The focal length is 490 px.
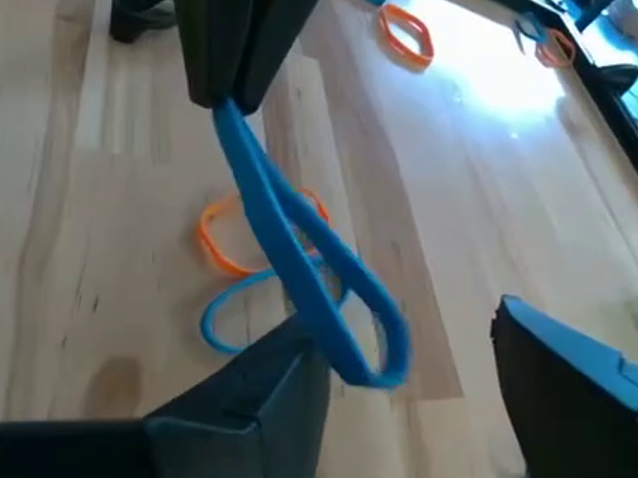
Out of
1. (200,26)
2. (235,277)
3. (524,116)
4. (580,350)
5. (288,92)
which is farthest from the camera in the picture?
(524,116)

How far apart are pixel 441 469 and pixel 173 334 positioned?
125 mm

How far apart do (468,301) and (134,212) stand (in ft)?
0.576

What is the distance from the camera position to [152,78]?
25.7 cm

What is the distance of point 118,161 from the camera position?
22.2cm

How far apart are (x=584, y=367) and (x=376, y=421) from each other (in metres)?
0.151

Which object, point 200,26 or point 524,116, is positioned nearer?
point 200,26

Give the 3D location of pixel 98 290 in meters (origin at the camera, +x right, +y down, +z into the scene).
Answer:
(-0.080, 0.019, 0.189)

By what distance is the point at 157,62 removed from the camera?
10.44 inches

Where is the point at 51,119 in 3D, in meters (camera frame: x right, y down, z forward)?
(-0.113, -0.051, 0.220)

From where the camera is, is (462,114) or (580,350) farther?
(462,114)

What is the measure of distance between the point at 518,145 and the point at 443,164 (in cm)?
10.7

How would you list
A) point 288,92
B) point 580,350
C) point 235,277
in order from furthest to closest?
point 288,92
point 235,277
point 580,350

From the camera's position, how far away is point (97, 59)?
0.817ft

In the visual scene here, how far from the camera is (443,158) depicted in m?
0.331

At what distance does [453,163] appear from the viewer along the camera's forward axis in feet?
1.094

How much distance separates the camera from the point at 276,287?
220 millimetres

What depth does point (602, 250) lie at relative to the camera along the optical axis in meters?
0.358

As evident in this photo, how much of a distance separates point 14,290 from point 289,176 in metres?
0.131

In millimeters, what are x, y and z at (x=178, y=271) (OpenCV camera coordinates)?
(-56, 13, 206)

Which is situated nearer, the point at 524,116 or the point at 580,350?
the point at 580,350

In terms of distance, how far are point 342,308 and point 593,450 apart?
16.7 centimetres

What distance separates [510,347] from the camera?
89 millimetres
